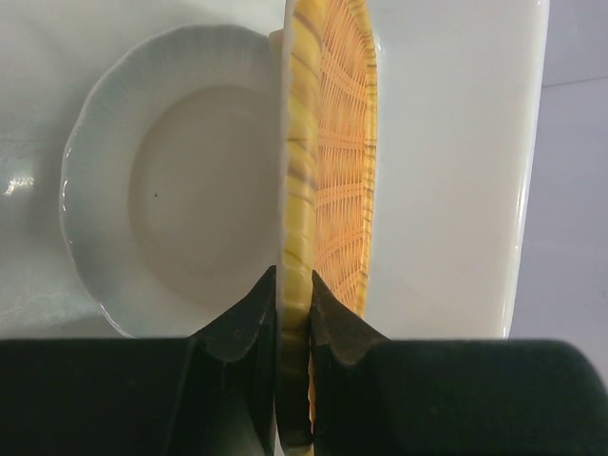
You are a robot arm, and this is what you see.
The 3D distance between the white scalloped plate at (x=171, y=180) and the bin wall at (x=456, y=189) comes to 22.0 centimeters.
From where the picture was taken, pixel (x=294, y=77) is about 9.9 centimeters away.
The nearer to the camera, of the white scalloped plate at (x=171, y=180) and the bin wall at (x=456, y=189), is the white scalloped plate.
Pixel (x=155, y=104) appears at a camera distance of 20.4 centimeters.
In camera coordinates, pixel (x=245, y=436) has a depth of 6.5 centimeters.
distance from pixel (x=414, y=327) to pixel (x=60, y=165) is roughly 28.6 centimeters
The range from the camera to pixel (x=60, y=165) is 17.8 centimeters.
